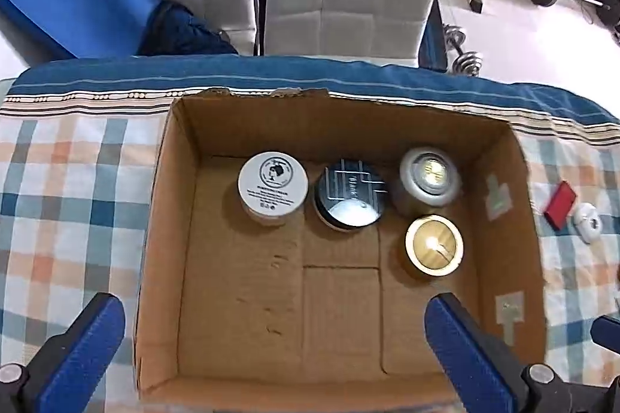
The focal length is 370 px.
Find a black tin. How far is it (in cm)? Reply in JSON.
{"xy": [349, 194], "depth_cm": 36.5}
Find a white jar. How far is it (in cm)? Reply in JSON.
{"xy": [273, 187], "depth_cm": 35.3}
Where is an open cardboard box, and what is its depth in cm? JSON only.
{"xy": [163, 248], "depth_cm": 29.2}
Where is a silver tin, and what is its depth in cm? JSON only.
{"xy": [429, 173], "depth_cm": 34.4}
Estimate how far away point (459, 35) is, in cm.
133.8
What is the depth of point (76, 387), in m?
0.08
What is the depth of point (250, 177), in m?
0.36
